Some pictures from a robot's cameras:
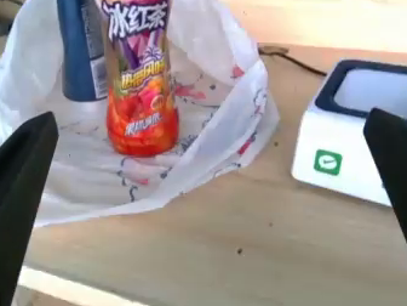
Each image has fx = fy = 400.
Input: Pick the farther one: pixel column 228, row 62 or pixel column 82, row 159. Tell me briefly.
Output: Pixel column 228, row 62 is the farther one.
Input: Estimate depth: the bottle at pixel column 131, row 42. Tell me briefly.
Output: Approximately 29.5 centimeters.
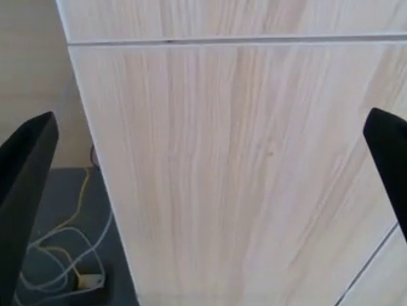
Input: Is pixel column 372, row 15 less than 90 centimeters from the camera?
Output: yes
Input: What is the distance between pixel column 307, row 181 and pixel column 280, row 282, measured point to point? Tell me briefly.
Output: 40.8 centimeters or so.
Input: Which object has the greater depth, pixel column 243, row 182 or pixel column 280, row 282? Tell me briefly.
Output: Pixel column 280, row 282 is the farther one.
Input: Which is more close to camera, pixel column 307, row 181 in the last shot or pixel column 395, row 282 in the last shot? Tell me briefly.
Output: The nearer one is pixel column 307, row 181 in the last shot.
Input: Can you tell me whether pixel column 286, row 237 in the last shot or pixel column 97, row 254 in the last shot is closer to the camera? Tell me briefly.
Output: Pixel column 286, row 237 in the last shot, by the look of it.
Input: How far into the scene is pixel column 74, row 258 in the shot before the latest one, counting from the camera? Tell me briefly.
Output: Close to 24.4 centimeters.
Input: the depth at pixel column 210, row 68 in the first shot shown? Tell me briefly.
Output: Its depth is about 45.8 centimeters.
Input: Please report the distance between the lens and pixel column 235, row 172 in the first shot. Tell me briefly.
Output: Its depth is about 32.5 centimeters.
